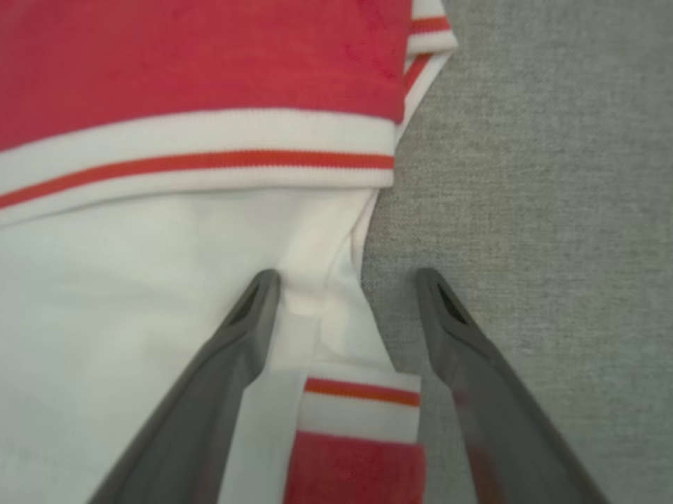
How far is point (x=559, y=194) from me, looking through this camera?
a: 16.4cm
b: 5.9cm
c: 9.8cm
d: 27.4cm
c: 9.8cm
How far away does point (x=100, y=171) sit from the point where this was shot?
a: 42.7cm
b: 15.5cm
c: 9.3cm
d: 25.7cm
c: 9.3cm
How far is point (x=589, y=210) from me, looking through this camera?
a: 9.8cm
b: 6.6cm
a: 9.8cm
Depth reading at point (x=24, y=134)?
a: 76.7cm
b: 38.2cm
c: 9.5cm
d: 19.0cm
c: 9.5cm
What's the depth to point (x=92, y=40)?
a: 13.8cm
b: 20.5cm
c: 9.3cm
c: 9.3cm
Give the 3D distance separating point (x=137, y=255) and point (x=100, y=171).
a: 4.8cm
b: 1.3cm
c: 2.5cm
c: 2.5cm
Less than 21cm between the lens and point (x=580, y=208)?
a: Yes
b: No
a: Yes
